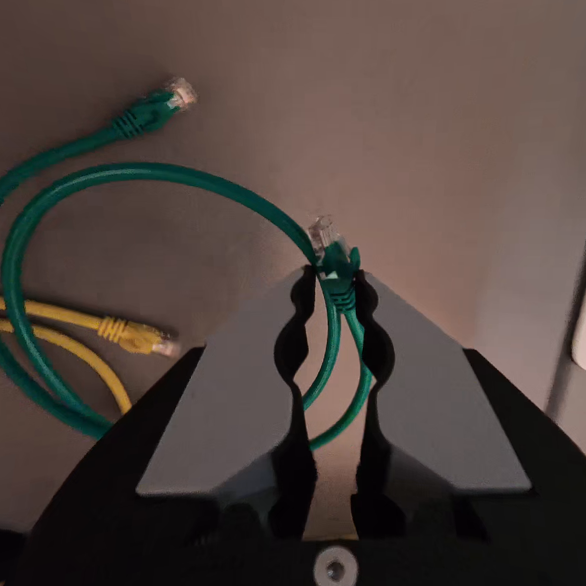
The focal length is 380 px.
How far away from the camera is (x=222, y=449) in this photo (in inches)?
2.85

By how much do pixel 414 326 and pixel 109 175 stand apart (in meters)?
0.14

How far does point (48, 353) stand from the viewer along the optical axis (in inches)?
8.38

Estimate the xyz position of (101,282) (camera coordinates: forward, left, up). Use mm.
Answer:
(211, 95, 5)

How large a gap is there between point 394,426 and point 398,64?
22.1 cm

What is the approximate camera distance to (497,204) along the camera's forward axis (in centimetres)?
25.6

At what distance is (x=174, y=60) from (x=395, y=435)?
20.2 centimetres

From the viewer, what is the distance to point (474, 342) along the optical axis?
27.8cm

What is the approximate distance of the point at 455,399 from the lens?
0.253ft

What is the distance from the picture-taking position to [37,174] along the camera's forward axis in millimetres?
195

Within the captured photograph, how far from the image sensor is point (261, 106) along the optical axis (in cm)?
20.9

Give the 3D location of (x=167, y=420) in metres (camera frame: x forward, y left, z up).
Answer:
(0.080, 0.024, -0.026)

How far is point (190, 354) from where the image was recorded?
0.10 m

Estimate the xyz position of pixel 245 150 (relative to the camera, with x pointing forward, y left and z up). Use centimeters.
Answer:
(21.3, 2.3, 7.6)

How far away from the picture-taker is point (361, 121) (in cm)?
22.3
